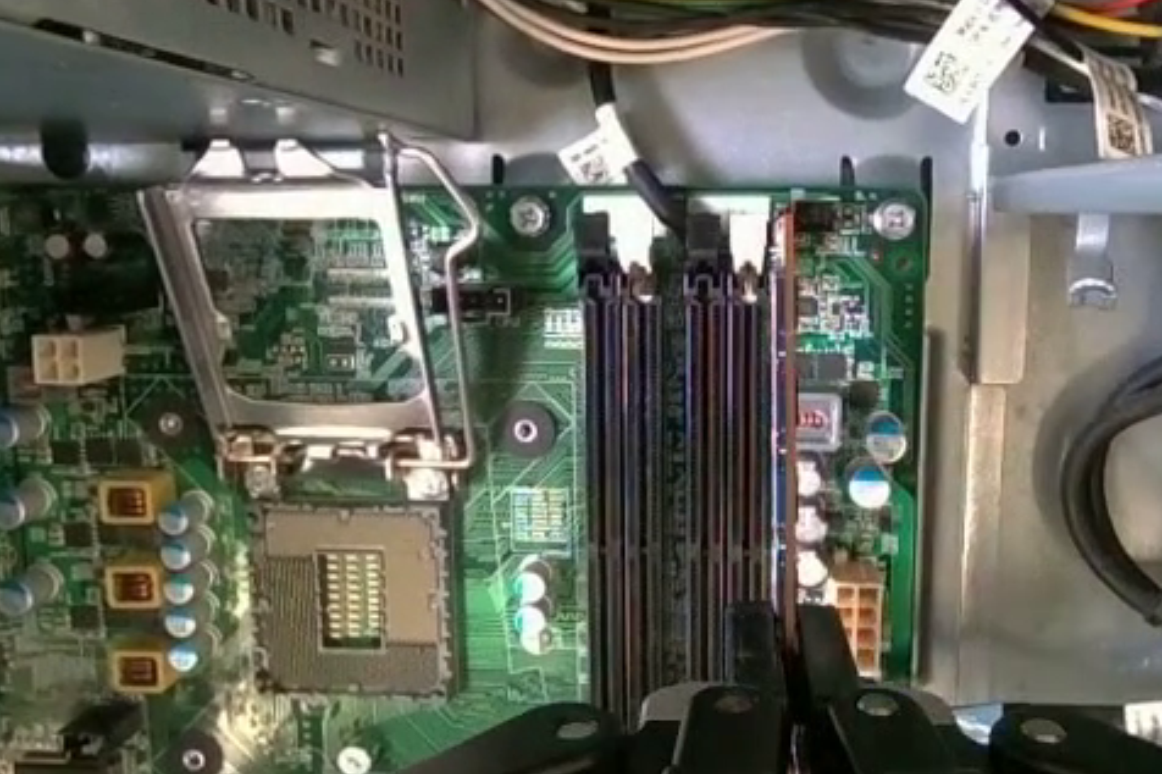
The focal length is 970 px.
(1) How much is the width of the CPU socket? [metres]
Solution: 0.041 m
